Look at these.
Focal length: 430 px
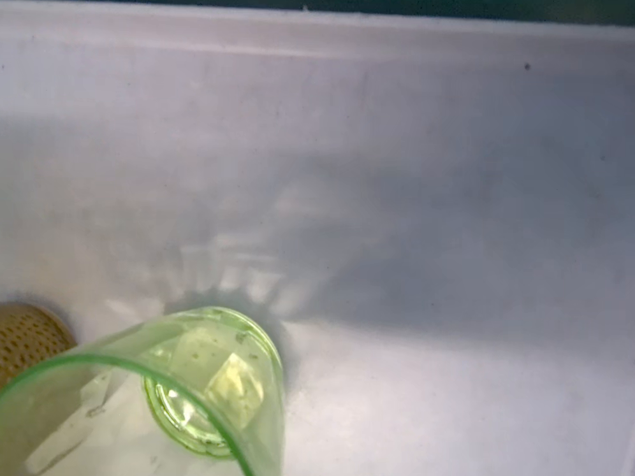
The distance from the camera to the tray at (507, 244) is 151 millimetres.
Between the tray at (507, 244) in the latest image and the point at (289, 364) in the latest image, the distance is 84 millimetres.
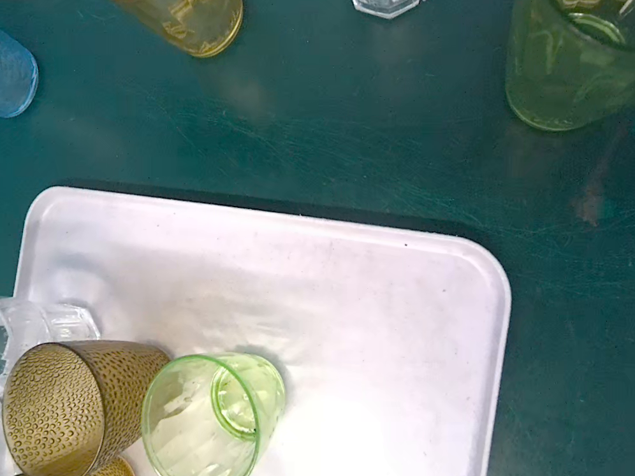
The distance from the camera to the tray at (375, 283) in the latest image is 290 millimetres.
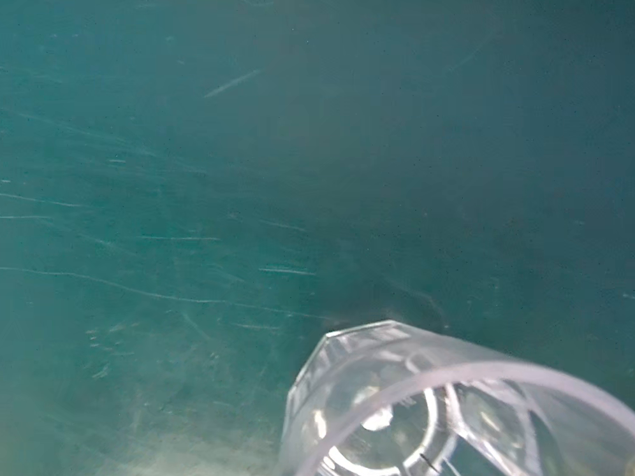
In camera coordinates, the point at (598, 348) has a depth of 170 millimetres.
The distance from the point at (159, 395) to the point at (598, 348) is 167 millimetres.
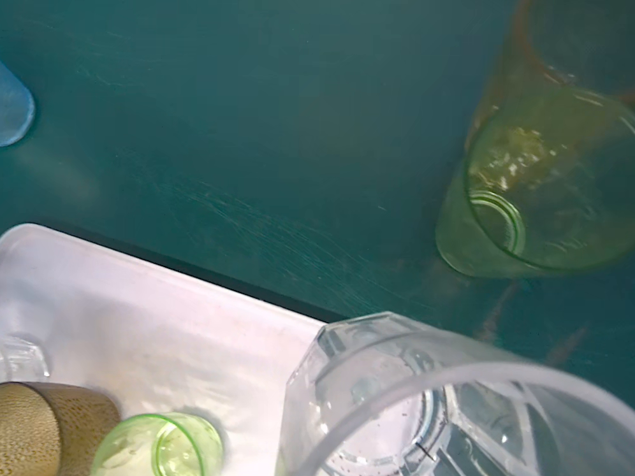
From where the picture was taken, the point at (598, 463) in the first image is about 155 millimetres away.
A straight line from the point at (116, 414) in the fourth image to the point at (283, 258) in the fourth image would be 179 millimetres long.
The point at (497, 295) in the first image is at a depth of 153 millimetres.
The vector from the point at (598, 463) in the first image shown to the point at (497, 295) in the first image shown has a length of 63 millimetres.
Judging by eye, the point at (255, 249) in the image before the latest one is 171 millimetres from the camera.
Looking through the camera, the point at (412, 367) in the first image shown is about 157 millimetres away.
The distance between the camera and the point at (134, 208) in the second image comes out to 339 millimetres.
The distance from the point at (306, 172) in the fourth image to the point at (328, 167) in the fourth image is 19 millimetres.
